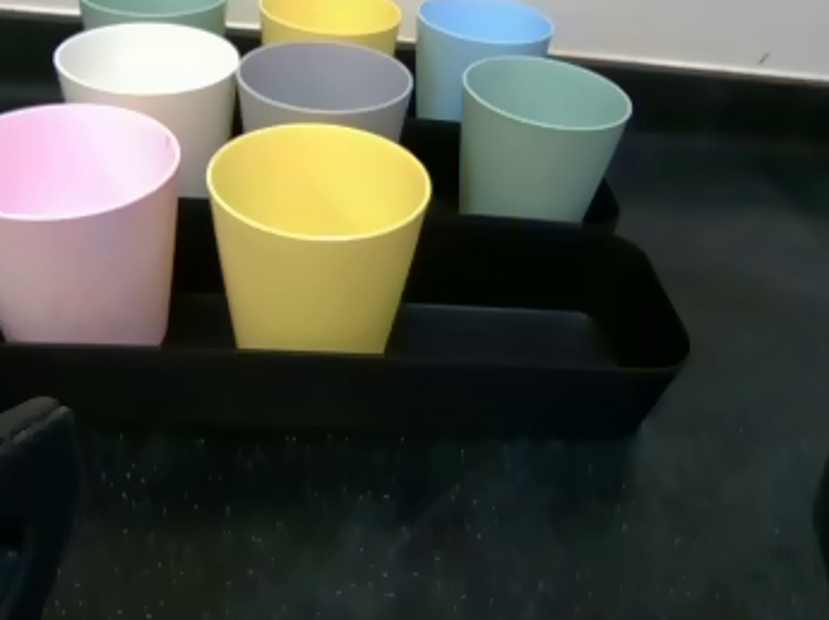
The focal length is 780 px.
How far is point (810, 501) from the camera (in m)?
0.281
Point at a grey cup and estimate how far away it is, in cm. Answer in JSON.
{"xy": [332, 82], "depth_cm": 36.3}
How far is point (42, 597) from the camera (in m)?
0.097
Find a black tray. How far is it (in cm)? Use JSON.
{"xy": [539, 335], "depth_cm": 34.1}
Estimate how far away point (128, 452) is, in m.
0.268
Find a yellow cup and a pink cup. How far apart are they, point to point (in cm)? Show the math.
Yellow cup: pixel (320, 188), depth ≈ 29.2 cm
Pink cup: pixel (58, 174), depth ≈ 28.1 cm
Offset across the image ≈ 9.4 cm
Depth offset = 29.2 − 28.1 = 1.1 cm
Distance = √(offset across the image² + depth offset²) = √(9.4² + 1.1²) = 9.5 cm
